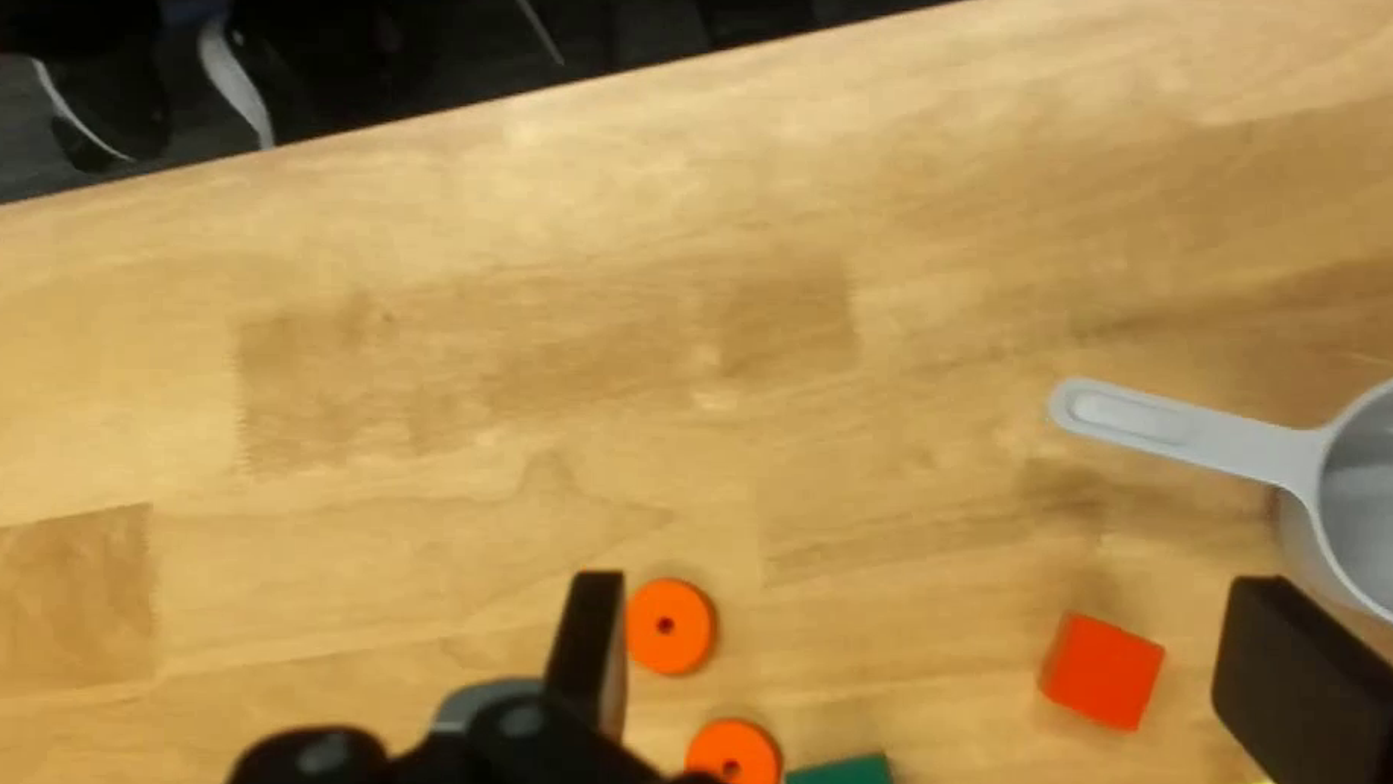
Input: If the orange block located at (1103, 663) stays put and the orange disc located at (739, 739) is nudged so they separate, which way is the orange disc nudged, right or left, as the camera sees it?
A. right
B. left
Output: B.
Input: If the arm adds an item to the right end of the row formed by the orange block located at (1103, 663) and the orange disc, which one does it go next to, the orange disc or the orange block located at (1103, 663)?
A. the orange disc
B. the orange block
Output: B.
